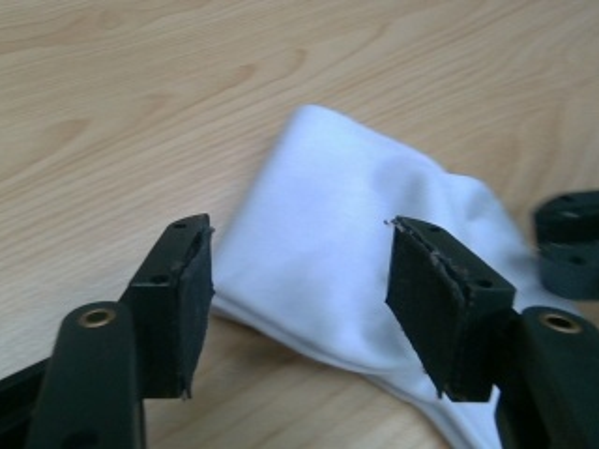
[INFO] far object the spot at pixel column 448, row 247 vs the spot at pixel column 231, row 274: the spot at pixel column 231, row 274
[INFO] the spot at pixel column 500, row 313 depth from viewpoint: 69mm
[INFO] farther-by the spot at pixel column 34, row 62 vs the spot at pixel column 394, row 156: 24mm
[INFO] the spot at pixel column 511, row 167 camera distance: 207mm
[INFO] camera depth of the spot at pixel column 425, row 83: 227mm
